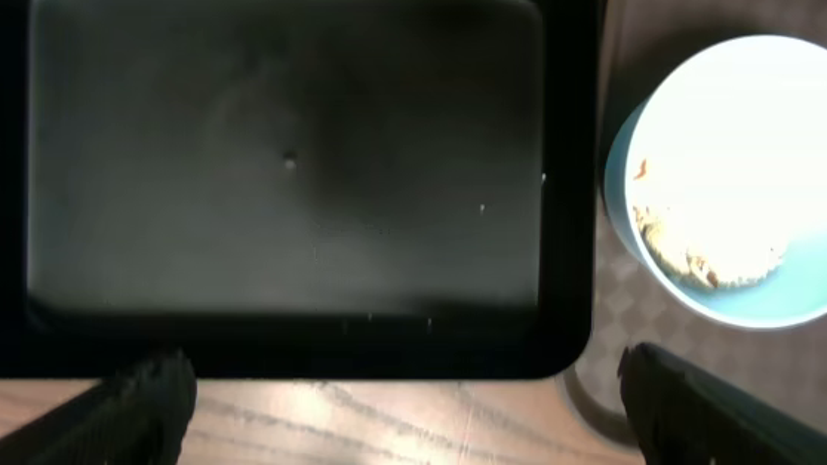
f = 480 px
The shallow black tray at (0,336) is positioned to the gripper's left.
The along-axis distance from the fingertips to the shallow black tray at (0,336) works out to 9.2 cm.
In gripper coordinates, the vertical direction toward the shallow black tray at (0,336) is down.
